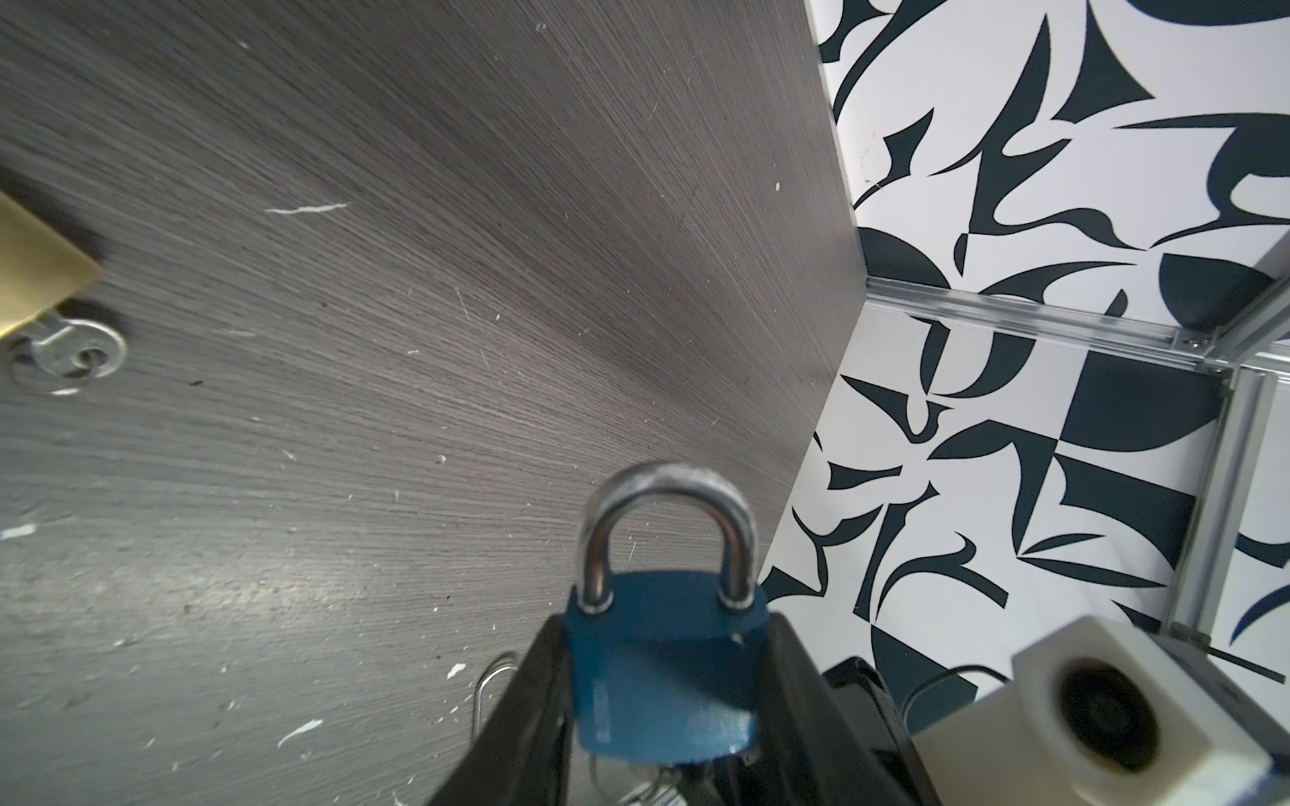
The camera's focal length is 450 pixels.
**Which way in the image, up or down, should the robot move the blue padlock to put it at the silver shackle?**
up

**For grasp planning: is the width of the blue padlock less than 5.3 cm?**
Yes.

